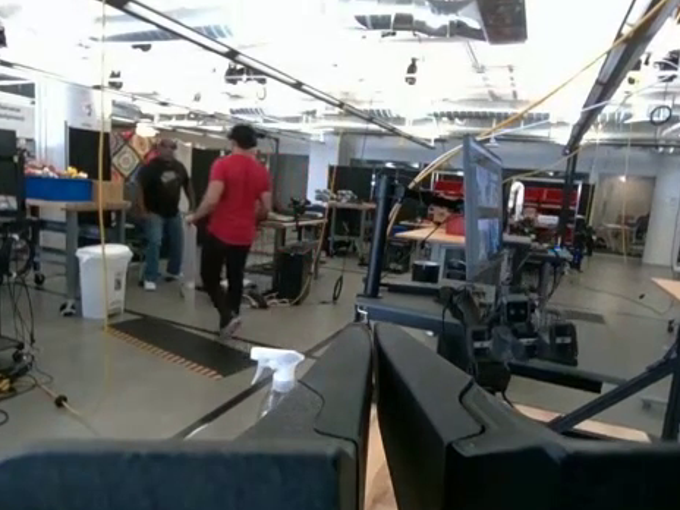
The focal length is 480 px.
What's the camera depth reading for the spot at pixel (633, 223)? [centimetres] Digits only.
530

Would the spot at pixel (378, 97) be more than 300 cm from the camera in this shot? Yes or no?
yes

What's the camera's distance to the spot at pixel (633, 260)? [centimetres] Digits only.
533

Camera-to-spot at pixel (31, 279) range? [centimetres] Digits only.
500

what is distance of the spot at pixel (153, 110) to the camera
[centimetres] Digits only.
580

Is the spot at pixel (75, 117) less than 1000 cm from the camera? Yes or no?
yes

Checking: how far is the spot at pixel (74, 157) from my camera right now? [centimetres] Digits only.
529

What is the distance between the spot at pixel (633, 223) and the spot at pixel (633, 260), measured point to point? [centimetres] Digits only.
41

